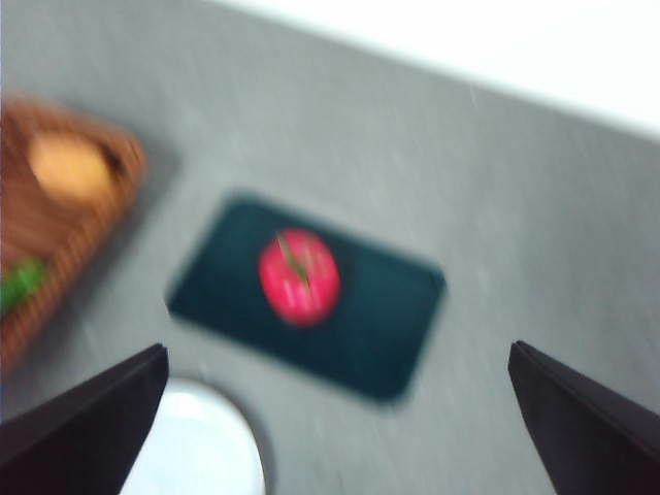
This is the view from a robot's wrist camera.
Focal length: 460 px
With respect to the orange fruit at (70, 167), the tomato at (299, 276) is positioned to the right in the frame.
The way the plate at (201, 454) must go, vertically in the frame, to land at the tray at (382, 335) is up.
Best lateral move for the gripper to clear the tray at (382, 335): left.
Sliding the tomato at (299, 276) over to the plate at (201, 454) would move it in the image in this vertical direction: down.
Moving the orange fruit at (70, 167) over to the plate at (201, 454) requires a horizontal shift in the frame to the right.
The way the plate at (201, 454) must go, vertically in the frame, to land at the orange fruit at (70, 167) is up.
